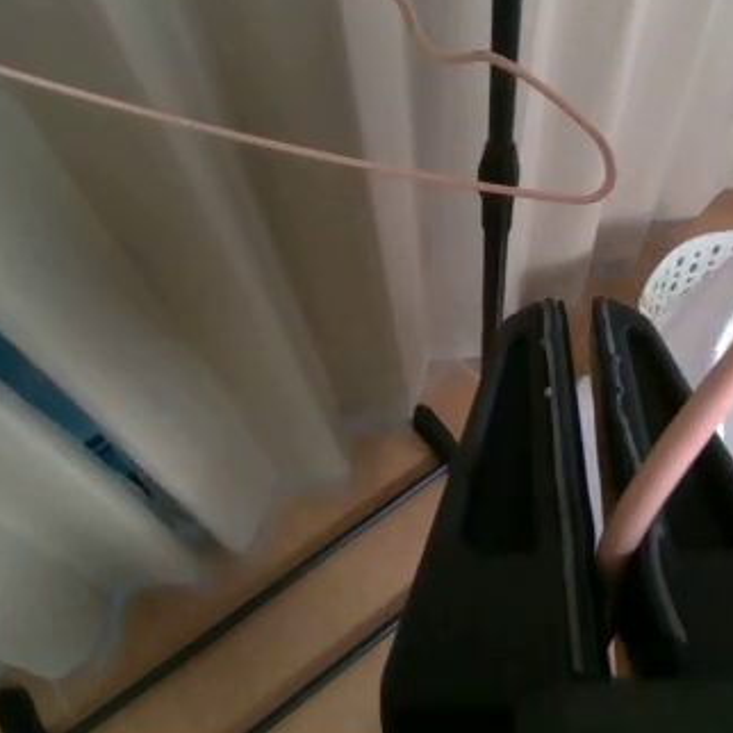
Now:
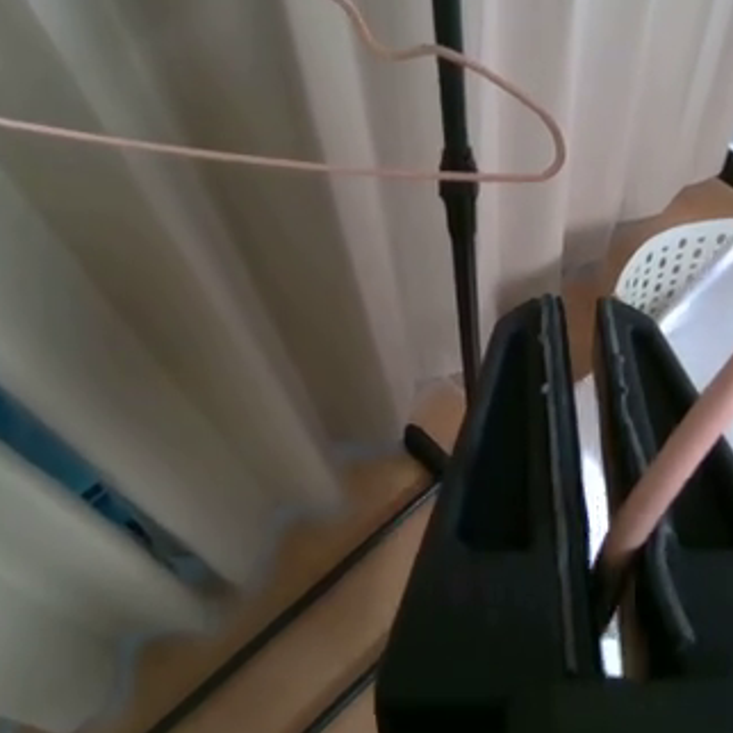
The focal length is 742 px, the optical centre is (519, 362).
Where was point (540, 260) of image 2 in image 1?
[571, 253]
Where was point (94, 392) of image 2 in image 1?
[107, 350]
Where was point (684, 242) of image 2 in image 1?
[717, 249]
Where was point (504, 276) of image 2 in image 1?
[532, 266]
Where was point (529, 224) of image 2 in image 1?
[563, 216]
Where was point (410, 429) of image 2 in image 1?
[421, 409]
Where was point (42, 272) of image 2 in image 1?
[63, 226]
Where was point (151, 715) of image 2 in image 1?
[138, 667]
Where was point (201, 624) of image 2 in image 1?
[194, 581]
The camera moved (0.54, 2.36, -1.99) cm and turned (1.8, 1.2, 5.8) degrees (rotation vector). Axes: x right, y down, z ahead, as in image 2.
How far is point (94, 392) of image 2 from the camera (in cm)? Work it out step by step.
In image 1: (107, 350)
Lens distortion: small
With the camera's turn undone = (107, 350) rotated by (-1.8, -1.2, -5.8) degrees = (88, 416)
Shift in y = 416 − 392 = 24 px
Pixels from centre = 416 − 362 = 54 px
Depth = (focal length × move down − pixels from centre × move ahead) ÷ shift = (742 × 2.36 − 54 × (-1.99)) ÷ 24 = (1751.12 − (-107.46)) ÷ 24 = 1858.58 ÷ 24 = 77.4 cm
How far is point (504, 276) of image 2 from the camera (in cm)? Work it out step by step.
In image 1: (532, 266)
Lens distortion: small
With the camera's turn undone = (532, 266) rotated by (-1.8, -1.2, -5.8) degrees = (508, 290)
Shift in y = 290 − 276 = 14 px
Pixels from centre = 290 − 362 = -72 px
Depth = (focal length × move down − pixels from centre × move ahead) ÷ shift = (742 × 2.36 − (-72) × (-1.99)) ÷ 14 = (1751.12 − 143.28) ÷ 14 = 1607.84 ÷ 14 = 114.8 cm
